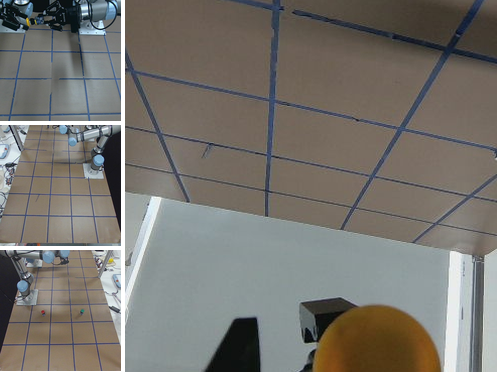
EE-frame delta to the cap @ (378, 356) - 0.2 inches to the left, 0.6 inches down, 0.4 inches forward
